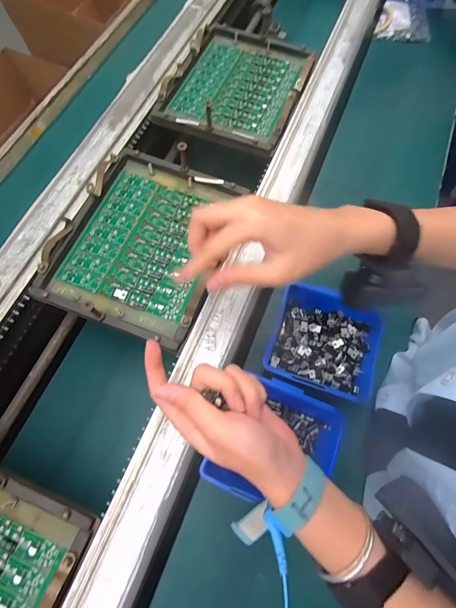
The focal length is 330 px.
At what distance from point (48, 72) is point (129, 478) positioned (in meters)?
1.260

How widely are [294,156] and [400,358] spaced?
0.294 meters

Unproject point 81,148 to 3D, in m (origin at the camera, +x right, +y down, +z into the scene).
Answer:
(-0.187, -0.198, 0.424)

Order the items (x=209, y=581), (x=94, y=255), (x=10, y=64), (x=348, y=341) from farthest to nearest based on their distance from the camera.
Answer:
1. (x=10, y=64)
2. (x=209, y=581)
3. (x=348, y=341)
4. (x=94, y=255)

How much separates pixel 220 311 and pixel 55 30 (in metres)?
1.049

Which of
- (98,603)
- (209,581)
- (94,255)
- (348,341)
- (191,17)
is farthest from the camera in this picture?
(191,17)

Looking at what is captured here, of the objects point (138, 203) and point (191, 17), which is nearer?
point (138, 203)

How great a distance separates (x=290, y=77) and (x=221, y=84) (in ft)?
0.342

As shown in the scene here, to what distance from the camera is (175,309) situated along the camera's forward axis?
35.9 centimetres

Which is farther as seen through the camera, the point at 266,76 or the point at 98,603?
the point at 266,76

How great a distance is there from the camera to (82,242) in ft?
1.276

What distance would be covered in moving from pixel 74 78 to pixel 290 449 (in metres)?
0.675

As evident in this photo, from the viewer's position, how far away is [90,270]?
1.233 ft

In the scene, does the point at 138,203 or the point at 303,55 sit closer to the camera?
the point at 138,203

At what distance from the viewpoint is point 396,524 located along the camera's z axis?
0.225 m

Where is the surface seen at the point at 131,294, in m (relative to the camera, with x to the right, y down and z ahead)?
(-0.106, -0.011, 0.364)

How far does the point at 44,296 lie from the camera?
35.0 cm

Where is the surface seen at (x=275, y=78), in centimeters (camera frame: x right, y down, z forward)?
(7.0, -33.5, 49.4)

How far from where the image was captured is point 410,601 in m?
0.234

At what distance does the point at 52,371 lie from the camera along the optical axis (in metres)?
0.426

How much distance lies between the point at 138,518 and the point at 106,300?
21.0cm

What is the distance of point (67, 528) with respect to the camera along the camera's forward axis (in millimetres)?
280

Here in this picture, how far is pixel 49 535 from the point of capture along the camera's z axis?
0.283 meters
